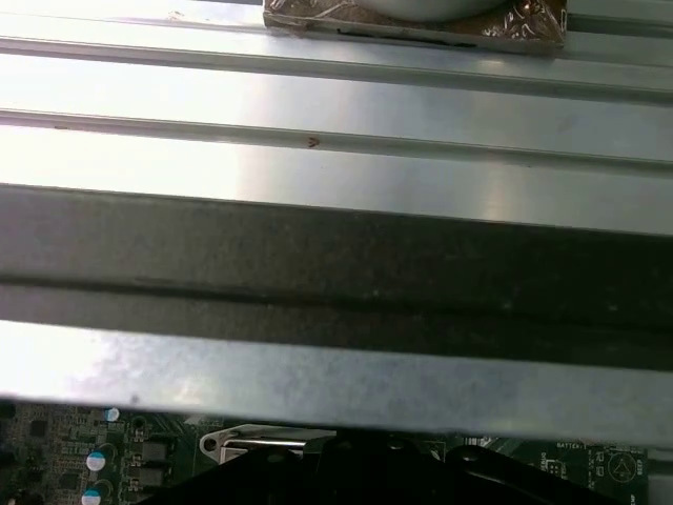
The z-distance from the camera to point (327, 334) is 8.9 cm.
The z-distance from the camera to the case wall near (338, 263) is 8.9 cm.
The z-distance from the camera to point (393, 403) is 8.8 cm.
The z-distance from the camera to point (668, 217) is 21.5 cm.
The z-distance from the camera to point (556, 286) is 9.0 cm.
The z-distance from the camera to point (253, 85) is 22.1 cm.
